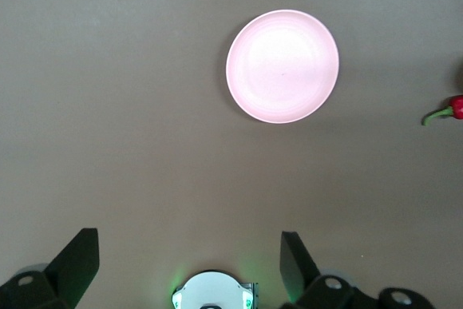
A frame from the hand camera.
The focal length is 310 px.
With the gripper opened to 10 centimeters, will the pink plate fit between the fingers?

nope

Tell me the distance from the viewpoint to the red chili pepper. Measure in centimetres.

58.0

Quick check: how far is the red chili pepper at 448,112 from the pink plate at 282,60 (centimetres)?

33.2

